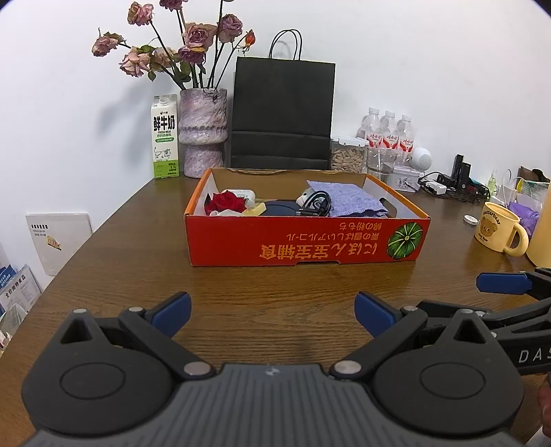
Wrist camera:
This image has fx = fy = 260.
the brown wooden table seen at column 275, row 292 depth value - 28.0 cm.
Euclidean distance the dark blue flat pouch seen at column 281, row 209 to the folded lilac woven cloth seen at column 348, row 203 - 10.1 cm.
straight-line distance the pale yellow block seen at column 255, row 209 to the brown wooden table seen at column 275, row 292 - 12.1 cm.
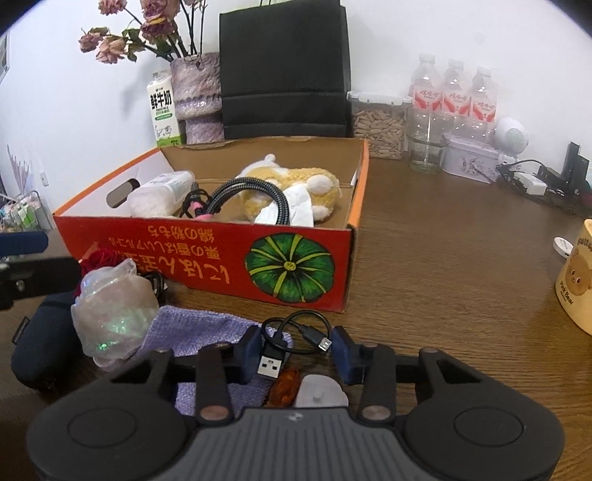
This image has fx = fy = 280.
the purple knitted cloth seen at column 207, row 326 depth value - 14.7 cm.
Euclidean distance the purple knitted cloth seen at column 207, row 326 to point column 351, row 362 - 8.7 cm.
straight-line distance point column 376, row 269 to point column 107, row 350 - 21.5 cm.
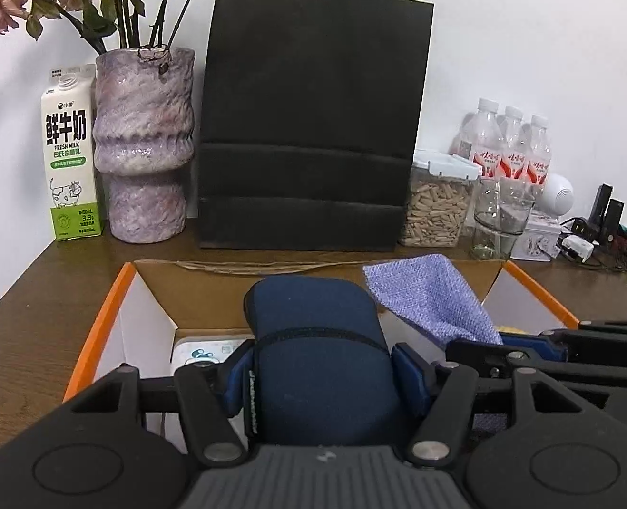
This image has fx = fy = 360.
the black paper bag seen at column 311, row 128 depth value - 38.8 cm.
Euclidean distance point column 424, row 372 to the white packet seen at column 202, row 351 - 14.6 cm.
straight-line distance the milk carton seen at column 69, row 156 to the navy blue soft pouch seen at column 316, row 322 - 41.8 cm.
